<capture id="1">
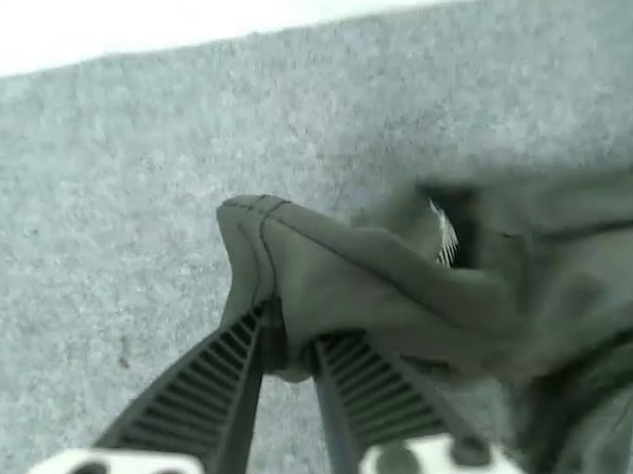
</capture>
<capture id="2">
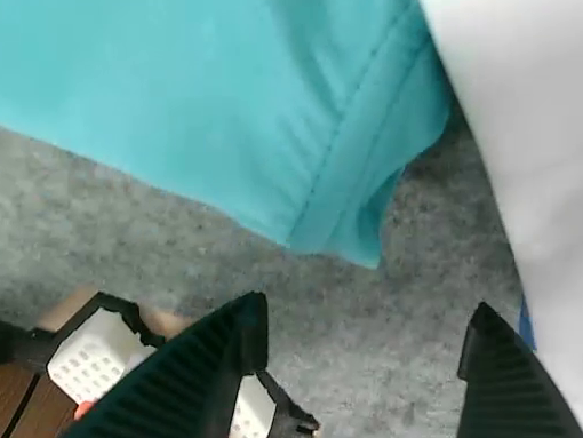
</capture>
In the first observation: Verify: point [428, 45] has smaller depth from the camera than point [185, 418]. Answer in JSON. {"result": false}
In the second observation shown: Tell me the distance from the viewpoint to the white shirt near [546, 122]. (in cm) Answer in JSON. {"result_cm": 9.1}
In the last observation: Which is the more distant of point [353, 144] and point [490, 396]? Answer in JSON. {"result": "point [353, 144]"}
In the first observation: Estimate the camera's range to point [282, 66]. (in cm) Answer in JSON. {"result_cm": 34.2}
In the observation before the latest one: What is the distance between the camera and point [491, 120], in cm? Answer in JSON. {"result_cm": 32.6}
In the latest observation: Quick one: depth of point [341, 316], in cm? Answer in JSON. {"result_cm": 19.6}
